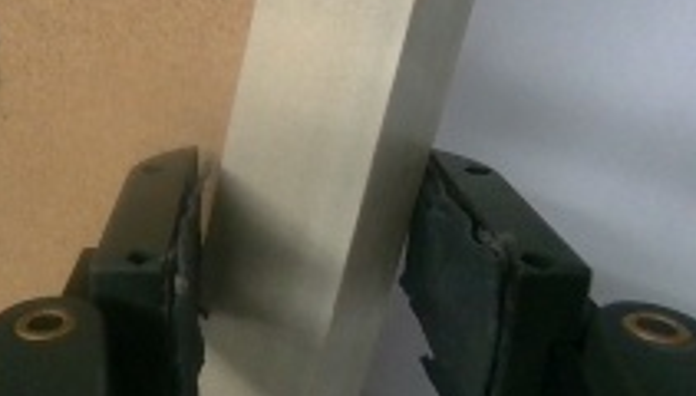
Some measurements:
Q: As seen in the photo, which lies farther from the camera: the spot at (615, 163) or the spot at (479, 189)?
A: the spot at (615, 163)
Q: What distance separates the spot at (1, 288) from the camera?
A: about 152 mm
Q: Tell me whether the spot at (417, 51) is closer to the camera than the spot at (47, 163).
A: yes
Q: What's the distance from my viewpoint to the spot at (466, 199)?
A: about 88 mm
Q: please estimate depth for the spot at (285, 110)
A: about 90 mm
